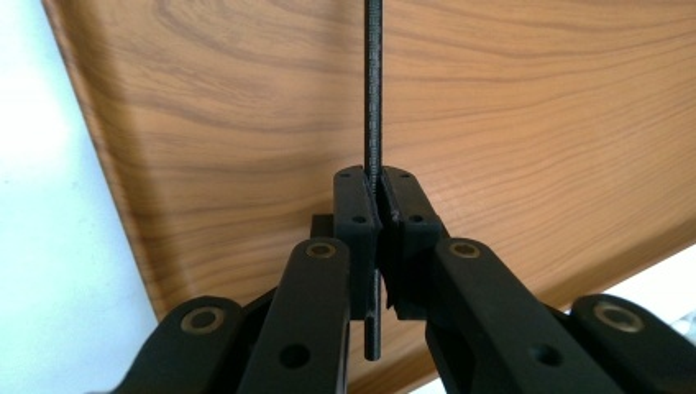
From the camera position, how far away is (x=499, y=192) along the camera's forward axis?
0.471ft

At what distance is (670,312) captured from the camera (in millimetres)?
190

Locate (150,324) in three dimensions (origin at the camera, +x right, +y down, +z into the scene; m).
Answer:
(-0.061, 0.039, 0.108)

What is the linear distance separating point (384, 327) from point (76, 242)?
0.330ft

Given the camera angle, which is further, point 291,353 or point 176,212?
point 176,212

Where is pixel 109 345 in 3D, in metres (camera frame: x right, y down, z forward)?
(-0.070, 0.044, 0.104)

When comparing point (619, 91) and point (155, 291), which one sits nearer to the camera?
point (155, 291)

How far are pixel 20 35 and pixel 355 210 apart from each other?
0.097 metres

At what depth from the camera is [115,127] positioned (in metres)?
0.097

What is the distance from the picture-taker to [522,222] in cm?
14.9

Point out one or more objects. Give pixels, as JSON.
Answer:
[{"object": "chopstick", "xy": [375, 99]}]

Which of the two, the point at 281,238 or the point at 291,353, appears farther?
the point at 281,238

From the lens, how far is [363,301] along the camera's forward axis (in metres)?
0.079

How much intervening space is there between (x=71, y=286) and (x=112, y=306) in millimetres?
12

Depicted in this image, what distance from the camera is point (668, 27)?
169mm

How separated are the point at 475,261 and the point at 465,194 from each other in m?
0.073

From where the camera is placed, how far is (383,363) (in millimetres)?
132

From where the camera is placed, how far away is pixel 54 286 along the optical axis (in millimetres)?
98
